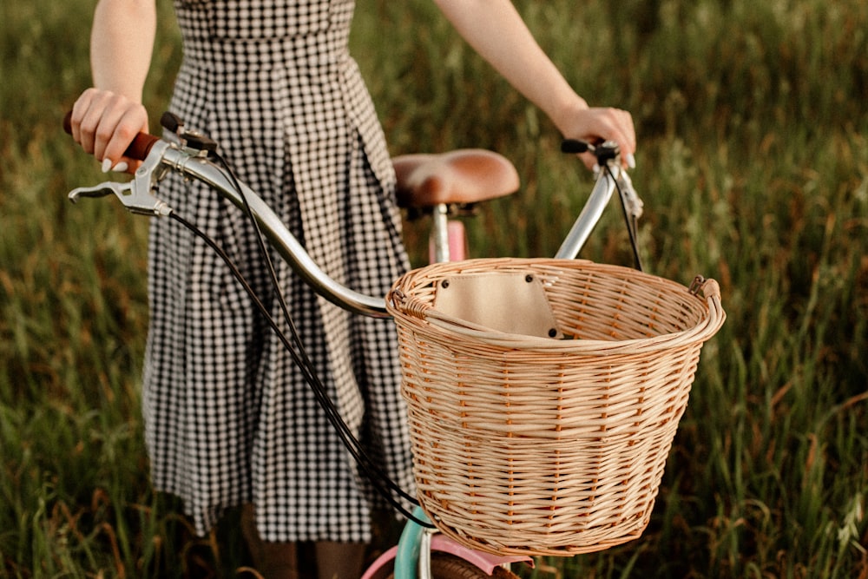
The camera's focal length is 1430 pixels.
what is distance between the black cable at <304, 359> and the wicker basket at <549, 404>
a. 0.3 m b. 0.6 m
a.

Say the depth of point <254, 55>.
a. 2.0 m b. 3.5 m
a.

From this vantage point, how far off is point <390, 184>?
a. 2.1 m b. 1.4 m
a.

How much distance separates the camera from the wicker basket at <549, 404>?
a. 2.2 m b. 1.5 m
b.

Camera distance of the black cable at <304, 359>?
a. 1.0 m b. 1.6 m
b.

